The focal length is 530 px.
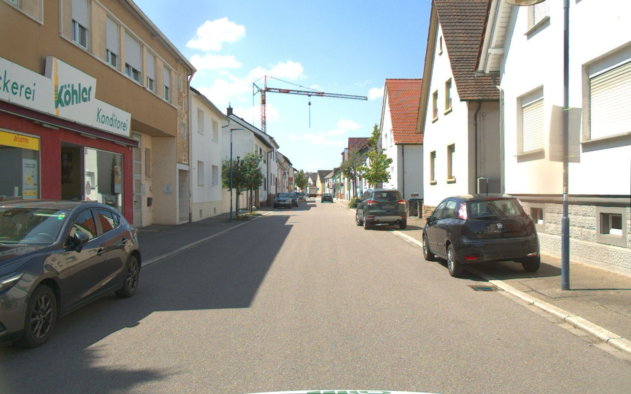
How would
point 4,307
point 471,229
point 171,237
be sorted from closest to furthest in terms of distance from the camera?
point 4,307 → point 471,229 → point 171,237

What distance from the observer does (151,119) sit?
20.9 metres

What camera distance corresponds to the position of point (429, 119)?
26722 mm

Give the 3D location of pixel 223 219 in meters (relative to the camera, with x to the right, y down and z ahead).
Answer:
(-5.63, 1.41, 30.92)

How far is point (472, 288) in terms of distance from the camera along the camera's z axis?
8.93 m

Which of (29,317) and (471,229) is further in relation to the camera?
(471,229)

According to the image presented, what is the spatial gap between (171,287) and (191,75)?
20143mm

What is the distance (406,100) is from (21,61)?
104 feet

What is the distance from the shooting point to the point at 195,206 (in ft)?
92.0

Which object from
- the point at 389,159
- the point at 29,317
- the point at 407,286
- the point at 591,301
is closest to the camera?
the point at 29,317

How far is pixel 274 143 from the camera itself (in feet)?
218

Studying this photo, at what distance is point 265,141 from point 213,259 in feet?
133

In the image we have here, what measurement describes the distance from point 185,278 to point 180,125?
16.9 meters

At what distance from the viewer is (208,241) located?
1795 centimetres

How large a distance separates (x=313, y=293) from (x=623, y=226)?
5.84 meters

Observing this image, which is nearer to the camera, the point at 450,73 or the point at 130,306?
the point at 130,306

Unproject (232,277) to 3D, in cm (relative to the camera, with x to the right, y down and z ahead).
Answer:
(-166, 150, 994)

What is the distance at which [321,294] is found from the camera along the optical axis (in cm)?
812

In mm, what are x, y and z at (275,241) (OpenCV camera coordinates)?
(-1444, 1459, 17151)

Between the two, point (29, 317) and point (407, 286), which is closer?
point (29, 317)

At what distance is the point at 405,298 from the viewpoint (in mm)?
7864

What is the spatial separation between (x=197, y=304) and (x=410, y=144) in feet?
103

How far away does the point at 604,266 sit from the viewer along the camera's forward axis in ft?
32.8
